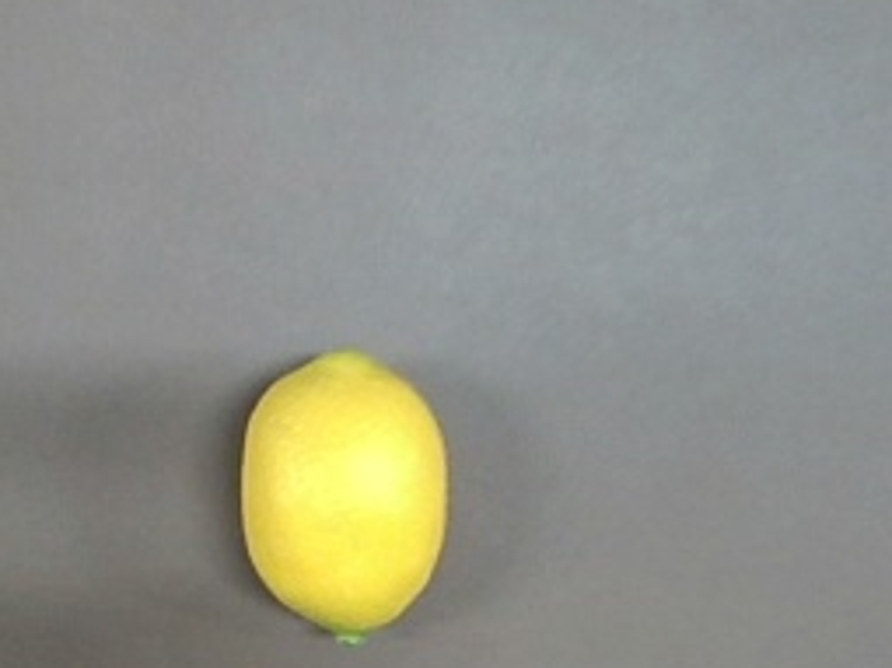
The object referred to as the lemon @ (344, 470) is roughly 8.4 centimetres long.
